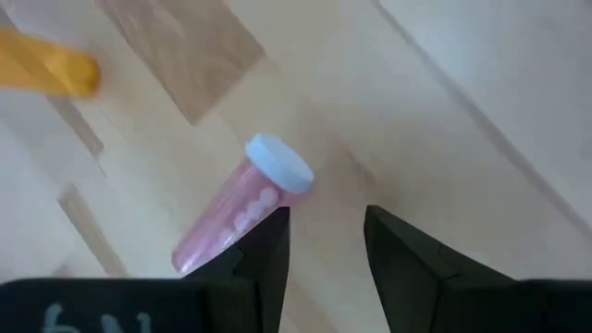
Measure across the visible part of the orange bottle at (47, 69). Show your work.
True size ~ 2.2 cm
Edge pixels: (44, 92), (51, 43)
Size in pixels = sqrt((51 - 44)**2 + (92 - 43)**2) = 49 px
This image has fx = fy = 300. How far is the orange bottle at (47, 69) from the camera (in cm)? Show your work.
Depth = focal length * true size / size in pixels = 300 * 2.2 / 49 = 13.5 cm
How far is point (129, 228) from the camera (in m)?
0.145
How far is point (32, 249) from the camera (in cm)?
16.4
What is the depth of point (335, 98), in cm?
11.4
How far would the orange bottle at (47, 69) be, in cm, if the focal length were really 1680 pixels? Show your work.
Depth = focal length * true size / size in pixels = 1680 * 2.2 / 49 = 75.4 cm
